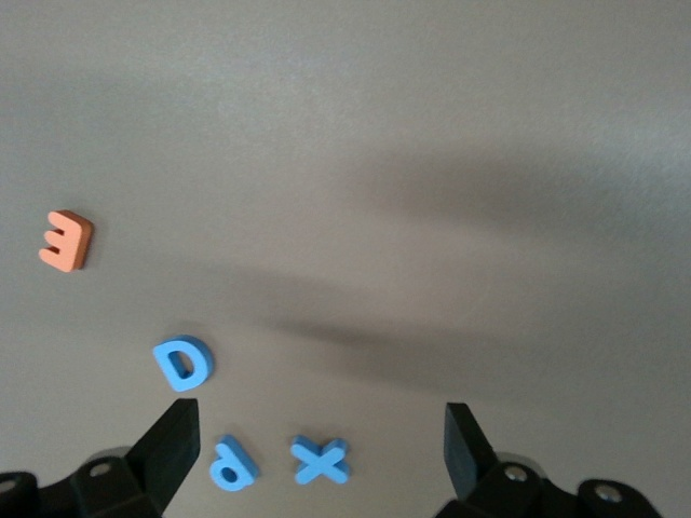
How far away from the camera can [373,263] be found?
0.215 metres

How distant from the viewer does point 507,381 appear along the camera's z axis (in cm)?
22.3

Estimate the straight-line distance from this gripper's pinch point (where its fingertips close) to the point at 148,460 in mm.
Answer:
67

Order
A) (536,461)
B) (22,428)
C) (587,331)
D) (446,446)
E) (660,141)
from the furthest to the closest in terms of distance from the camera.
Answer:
(22,428), (536,461), (587,331), (660,141), (446,446)

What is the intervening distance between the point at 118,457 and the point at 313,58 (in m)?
0.173

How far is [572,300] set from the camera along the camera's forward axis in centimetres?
20.6

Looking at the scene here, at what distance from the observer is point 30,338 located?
25.7cm

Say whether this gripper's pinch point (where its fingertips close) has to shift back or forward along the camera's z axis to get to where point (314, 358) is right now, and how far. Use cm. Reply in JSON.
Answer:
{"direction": "forward", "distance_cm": 7.0}

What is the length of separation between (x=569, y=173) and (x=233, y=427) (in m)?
0.233

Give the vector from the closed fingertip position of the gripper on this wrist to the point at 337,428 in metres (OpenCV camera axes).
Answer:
(0.004, 0.035, 0.082)

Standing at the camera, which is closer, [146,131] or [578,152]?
[578,152]

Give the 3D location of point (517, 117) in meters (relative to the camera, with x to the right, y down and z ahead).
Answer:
(0.076, -0.066, 0.187)

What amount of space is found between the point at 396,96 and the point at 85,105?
0.157m

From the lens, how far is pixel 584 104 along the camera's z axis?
0.182 metres

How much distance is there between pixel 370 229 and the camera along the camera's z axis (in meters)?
0.210

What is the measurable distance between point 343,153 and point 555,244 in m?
0.111

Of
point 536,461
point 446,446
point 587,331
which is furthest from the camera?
point 536,461

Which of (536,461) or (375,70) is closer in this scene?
(375,70)

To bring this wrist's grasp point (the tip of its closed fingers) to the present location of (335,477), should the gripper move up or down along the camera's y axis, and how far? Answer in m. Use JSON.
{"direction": "down", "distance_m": 0.064}

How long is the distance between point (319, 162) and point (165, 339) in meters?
0.138

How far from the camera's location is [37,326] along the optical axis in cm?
25.4

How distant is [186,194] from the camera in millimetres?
217

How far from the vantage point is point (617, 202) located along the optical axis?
7.52 inches

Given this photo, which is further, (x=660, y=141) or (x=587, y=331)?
(x=587, y=331)

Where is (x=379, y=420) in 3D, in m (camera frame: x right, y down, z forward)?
(0.018, 0.090, 0.240)

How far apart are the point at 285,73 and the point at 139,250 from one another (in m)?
0.124

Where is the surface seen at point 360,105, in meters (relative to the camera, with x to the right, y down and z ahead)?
(0.005, -0.074, 0.194)
